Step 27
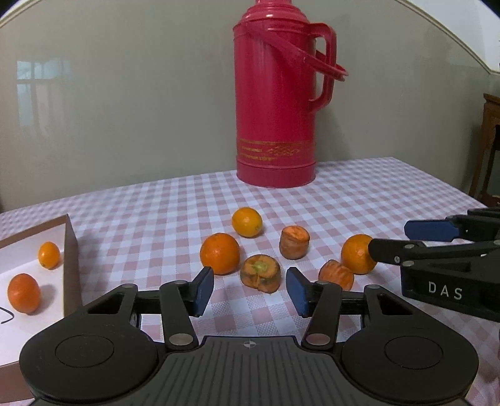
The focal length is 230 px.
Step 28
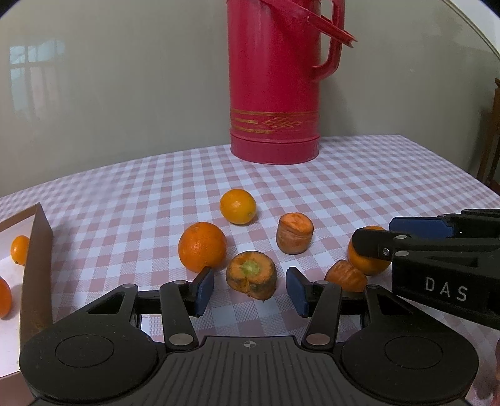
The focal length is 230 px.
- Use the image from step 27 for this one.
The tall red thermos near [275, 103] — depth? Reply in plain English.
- It's about 335 millimeters away.
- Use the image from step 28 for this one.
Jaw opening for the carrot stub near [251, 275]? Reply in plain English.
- About 35 millimeters across.
